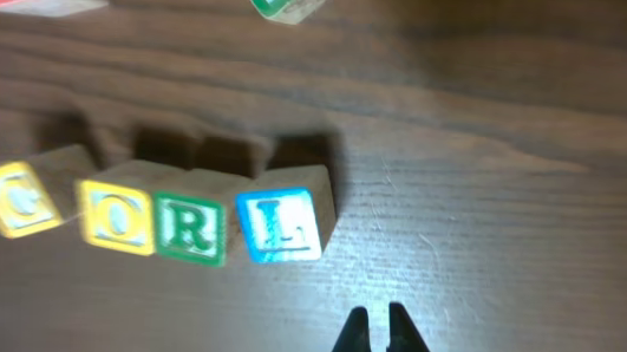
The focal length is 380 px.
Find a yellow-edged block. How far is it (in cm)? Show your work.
Location: (116, 193)
Endpoints: (115, 250), (134, 161)
Apparent size = sqrt((134 - 115)^2 + (250 - 161)^2) = 91 px
Physical size: about 4.0 cm
Distance = focal length * physical size / apparent size = 380 * 4.0 / 91 = 16.7 cm
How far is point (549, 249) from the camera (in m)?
0.170
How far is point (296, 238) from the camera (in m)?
0.149
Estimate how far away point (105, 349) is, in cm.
22.7
